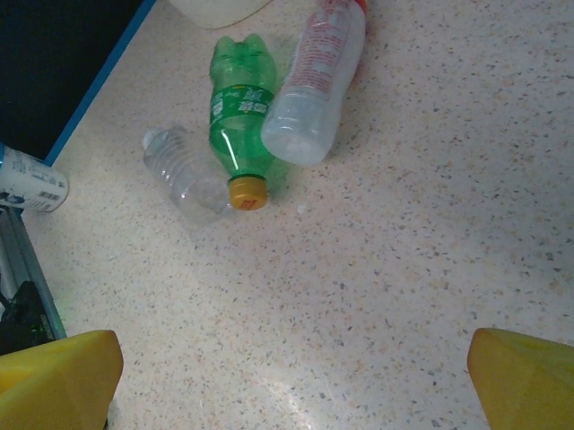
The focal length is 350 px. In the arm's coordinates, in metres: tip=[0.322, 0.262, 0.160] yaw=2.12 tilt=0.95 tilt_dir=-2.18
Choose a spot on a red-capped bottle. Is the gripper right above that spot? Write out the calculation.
Red-capped bottle: pixel (316, 81)
Spot straight below the gripper: (413, 353)
Error right in the image: about -0.029 m
Error up in the image: about 0.176 m
Image right, in the arm's axes = (cos(yaw), sin(yaw)) = (cos(2.12), sin(2.12)) = (-0.522, 0.853)
Image up, in the arm's axes = (-sin(yaw), cos(yaw)) = (-0.853, -0.522)
Move = error right * image right + error up * image up = -0.029 * (-0.522, 0.853) + 0.176 * (-0.853, -0.522) = (-0.135, -0.117) m
New position = tip + move = (0.322, 0.262) + (-0.135, -0.117) = (0.187, 0.145) m
Distance to move = sqrt((-0.135)^2 + (-0.117)^2) = 0.179 m
Lined up (within 0.02 m)? 0.179 >= 0.02, so no
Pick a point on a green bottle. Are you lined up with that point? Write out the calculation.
Green bottle: pixel (241, 125)
Spot straight below the gripper: (413, 353)
Error right in the image: about -0.096 m
Error up in the image: about 0.167 m
Image right, in the arm's axes = (cos(yaw), sin(yaw)) = (cos(2.12), sin(2.12)) = (-0.522, 0.853)
Image up, in the arm's axes = (-sin(yaw), cos(yaw)) = (-0.853, -0.522)
Move = error right * image right + error up * image up = -0.096 * (-0.522, 0.853) + 0.167 * (-0.853, -0.522) = (-0.092, -0.169) m
New position = tip + move = (0.322, 0.262) + (-0.092, -0.169) = (0.230, 0.093) m
Distance to move = sqrt((-0.092)^2 + (-0.169)^2) = 0.192 m
Lined up (within 0.02 m)? 0.192 >= 0.02, so no
